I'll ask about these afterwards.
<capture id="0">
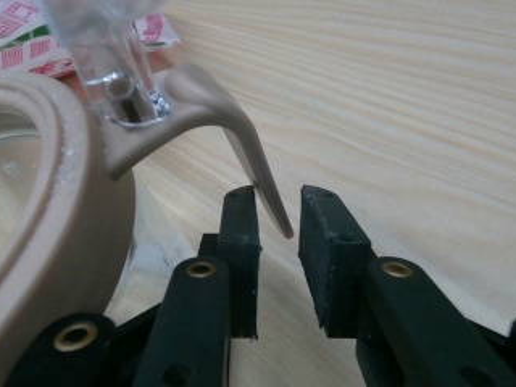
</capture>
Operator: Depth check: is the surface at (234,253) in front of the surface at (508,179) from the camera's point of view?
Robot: Yes
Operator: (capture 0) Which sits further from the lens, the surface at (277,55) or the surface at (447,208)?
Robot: Of the two, the surface at (447,208) and the surface at (277,55), the farther is the surface at (277,55).
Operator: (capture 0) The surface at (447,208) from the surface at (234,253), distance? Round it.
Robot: The actual distance between the surface at (447,208) and the surface at (234,253) is close to 0.10 m.
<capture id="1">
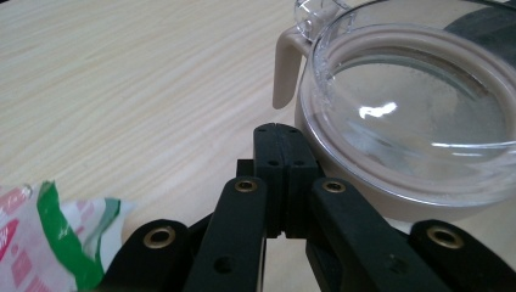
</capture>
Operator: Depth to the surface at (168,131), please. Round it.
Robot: Seen from the camera, the surface at (168,131) lies at a depth of 0.20 m.
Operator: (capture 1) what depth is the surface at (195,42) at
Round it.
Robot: The surface at (195,42) sits 0.26 m from the camera.
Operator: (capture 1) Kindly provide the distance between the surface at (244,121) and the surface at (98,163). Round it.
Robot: distance from the surface at (244,121) to the surface at (98,163) is roughly 0.11 m
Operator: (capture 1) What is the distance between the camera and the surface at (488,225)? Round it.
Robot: The surface at (488,225) appears at a camera distance of 0.16 m.
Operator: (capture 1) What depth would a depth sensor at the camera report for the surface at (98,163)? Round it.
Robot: The surface at (98,163) has a depth from the camera of 0.19 m.
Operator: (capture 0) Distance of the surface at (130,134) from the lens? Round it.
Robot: The surface at (130,134) lies at roughly 0.06 m from the camera.
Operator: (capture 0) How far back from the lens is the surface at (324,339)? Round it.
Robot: The camera's distance to the surface at (324,339) comes out to 0.12 m.
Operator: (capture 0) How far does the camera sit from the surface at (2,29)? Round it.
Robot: The camera sees the surface at (2,29) at a depth of 0.22 m.
